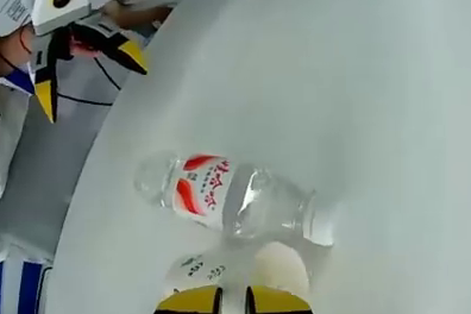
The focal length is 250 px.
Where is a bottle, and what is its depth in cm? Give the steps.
Pixel: (245, 201)
Edges: (227, 235), (246, 163)
Span in pixels = sqrt((246 - 227)**2 + (235 - 163)**2) = 74 px
Actual span ~ 4.9 cm
Distance = focal length * actual span / span in pixels = 250 * 4.9 / 74 = 16.6 cm
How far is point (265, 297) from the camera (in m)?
0.092
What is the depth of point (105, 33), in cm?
24.1
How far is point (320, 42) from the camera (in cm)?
22.4
